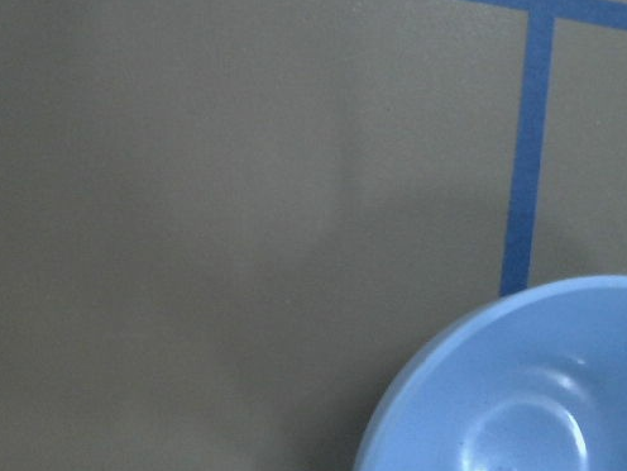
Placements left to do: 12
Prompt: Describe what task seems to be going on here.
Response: It isn't clear, but the camera may be moving over a marked surface to reach for or place something in a bowl.

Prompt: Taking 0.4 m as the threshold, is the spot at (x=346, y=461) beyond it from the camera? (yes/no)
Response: No.

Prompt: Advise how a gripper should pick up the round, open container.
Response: Pinch it gently by the rim, with one finger inside and one outside, and keep it level as you lift.

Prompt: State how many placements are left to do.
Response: There are 12 placements left to do.

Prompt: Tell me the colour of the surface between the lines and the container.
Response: The surface is a dull grey.

